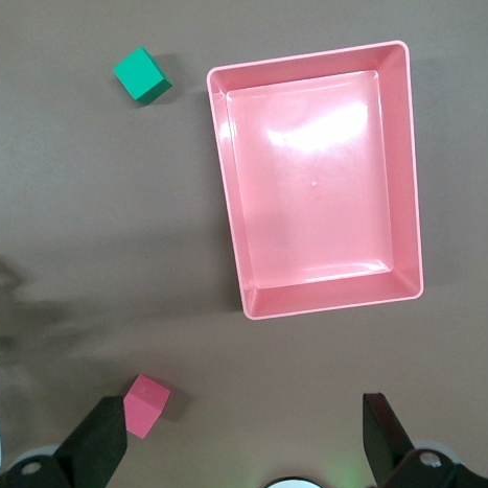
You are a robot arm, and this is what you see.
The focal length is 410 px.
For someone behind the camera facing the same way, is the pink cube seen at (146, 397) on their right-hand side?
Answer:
No.
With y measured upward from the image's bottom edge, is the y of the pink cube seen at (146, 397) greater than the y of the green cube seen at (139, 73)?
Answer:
No.
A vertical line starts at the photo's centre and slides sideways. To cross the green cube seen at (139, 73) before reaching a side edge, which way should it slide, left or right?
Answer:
Left.
